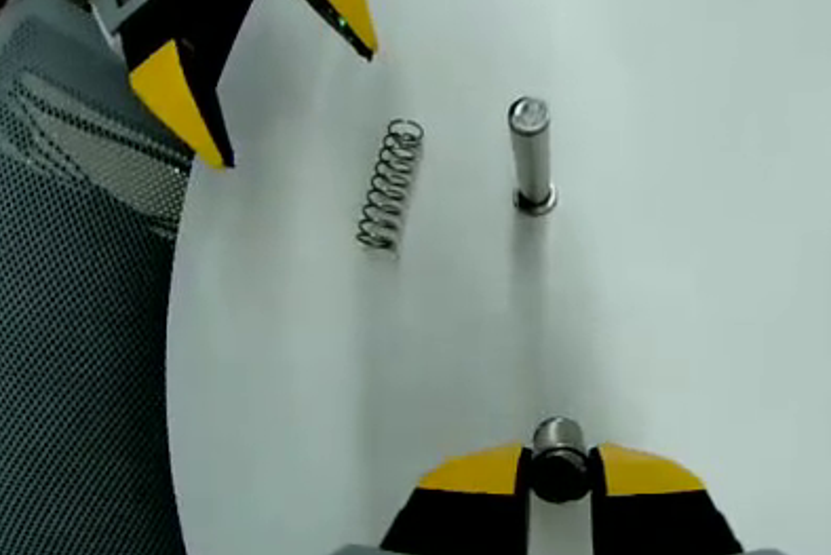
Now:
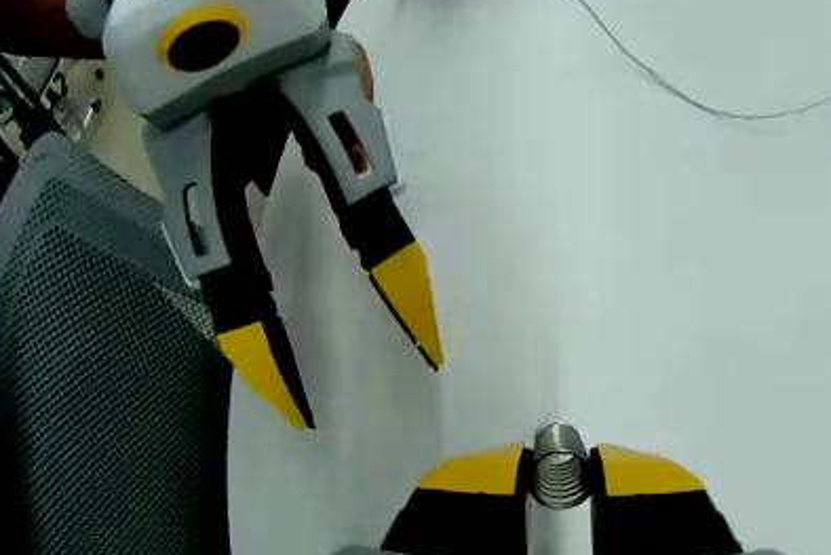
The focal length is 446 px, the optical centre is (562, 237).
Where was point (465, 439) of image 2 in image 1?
[423, 209]
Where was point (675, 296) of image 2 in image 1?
[672, 48]
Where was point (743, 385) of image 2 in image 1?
[769, 140]
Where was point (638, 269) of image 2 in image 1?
[624, 25]
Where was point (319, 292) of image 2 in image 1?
[276, 93]
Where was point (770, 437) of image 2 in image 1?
[816, 206]
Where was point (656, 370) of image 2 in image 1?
[659, 118]
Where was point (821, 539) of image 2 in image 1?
out of view
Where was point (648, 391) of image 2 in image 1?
[652, 140]
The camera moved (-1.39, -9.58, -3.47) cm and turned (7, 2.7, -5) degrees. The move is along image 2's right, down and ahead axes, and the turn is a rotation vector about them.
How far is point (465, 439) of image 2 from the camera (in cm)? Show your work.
Same point in image 1: (423, 209)
Lens distortion: too large to triangulate
Estimated depth ≈ 20.1 cm
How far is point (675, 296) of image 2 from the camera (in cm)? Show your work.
Same point in image 1: (672, 48)
Lens distortion: too large to triangulate
Estimated depth ≈ 24.5 cm
